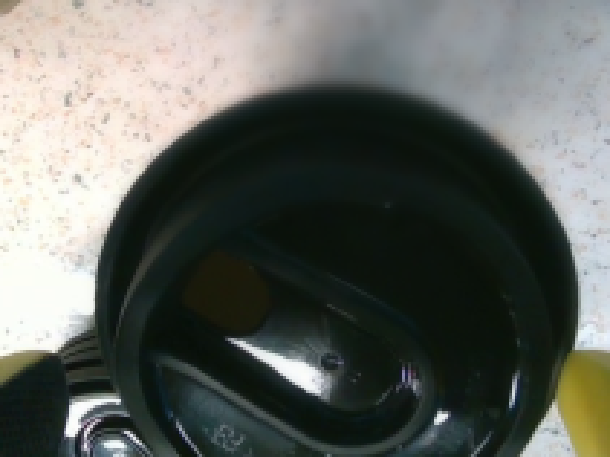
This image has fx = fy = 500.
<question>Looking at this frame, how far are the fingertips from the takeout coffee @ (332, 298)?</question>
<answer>~0.022 m.</answer>
